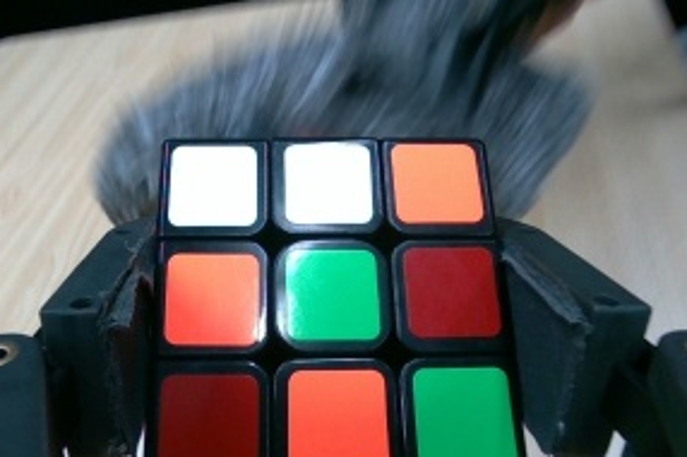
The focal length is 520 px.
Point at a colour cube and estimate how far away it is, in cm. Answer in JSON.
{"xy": [332, 374], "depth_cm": 8.5}
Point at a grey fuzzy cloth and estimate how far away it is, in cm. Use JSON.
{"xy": [361, 80], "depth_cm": 12.5}
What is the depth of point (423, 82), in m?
0.133
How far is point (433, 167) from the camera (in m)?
0.098
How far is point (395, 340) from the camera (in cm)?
8.8
